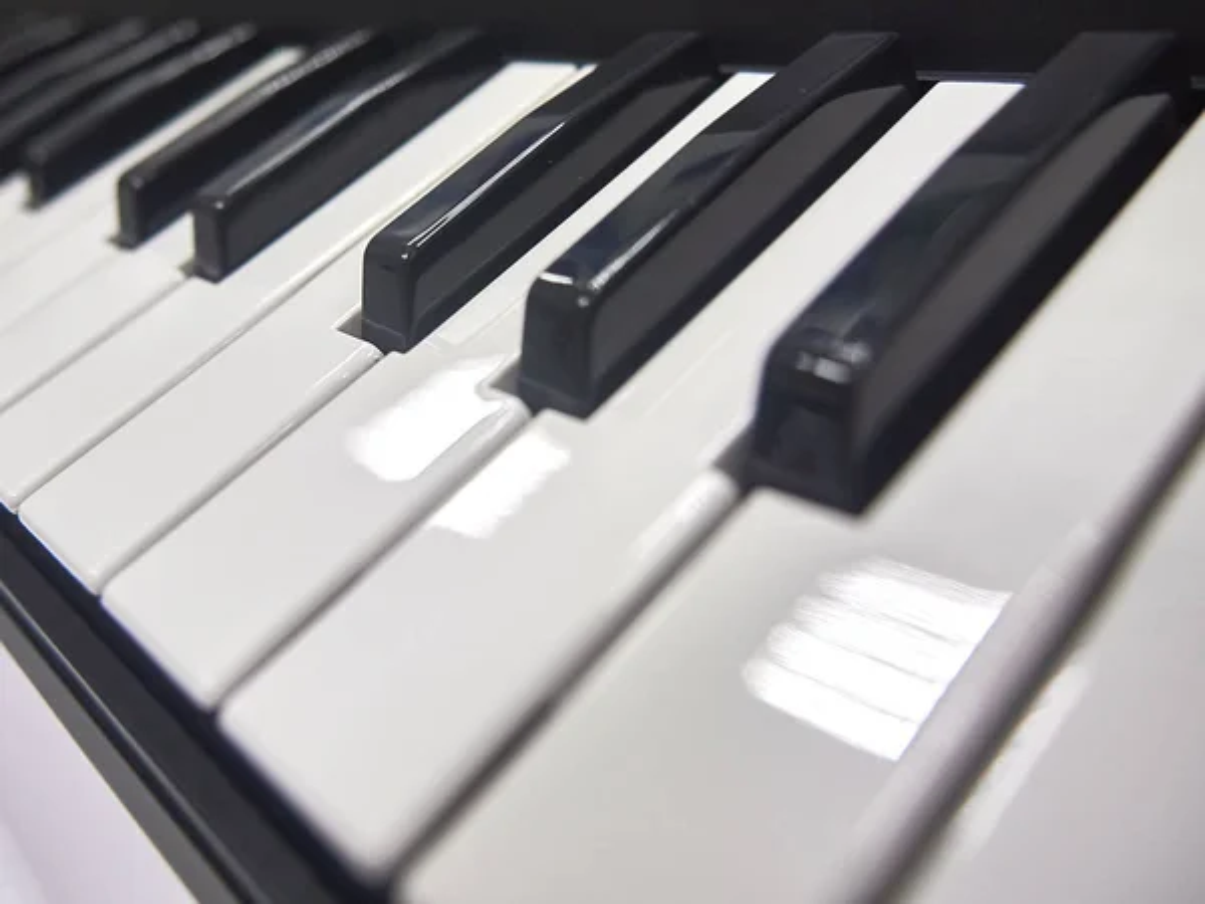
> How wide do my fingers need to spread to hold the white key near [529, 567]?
My estimate is 0.8 inches.
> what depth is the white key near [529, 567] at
Its depth is about 6.7 inches.
